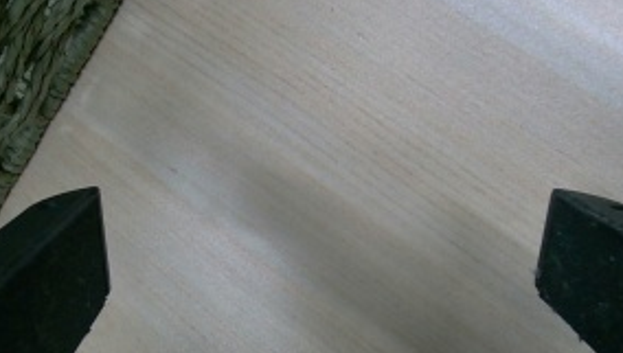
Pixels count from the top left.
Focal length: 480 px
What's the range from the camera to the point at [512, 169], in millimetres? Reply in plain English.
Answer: From the lens, the point at [512, 169] is about 120 millimetres away.
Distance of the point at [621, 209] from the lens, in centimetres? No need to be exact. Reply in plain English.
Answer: Measured from the camera, the point at [621, 209] is 8 centimetres away.
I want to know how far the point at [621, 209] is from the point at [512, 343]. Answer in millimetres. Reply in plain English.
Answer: The Euclidean distance from the point at [621, 209] to the point at [512, 343] measures 55 millimetres.
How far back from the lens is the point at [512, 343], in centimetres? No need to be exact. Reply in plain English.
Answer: The point at [512, 343] has a depth from the camera of 12 centimetres.
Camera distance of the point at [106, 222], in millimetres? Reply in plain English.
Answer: The distance from the camera to the point at [106, 222] is 135 millimetres.
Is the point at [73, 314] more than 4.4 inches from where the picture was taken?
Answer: no
